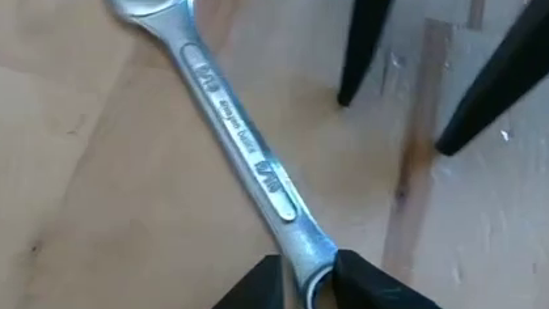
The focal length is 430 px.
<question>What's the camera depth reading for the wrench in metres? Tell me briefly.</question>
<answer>The wrench is at a depth of 0.129 m.</answer>
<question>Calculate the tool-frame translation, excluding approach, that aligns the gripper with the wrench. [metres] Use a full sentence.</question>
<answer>The planar move that aligns the end effector with the wrench is 0.046 m to the left and 0.065 m up.</answer>
